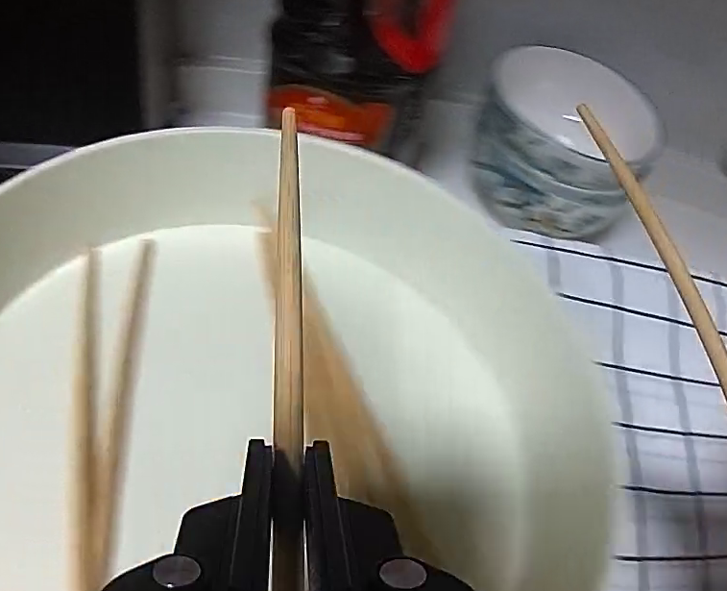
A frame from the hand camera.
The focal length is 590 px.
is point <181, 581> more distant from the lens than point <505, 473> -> no
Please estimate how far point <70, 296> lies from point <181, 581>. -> 226 millimeters
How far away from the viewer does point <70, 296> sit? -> 262 millimeters
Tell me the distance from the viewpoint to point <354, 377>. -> 269 millimeters
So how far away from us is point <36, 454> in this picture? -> 212 millimeters
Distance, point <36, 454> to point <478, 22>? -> 376 millimeters
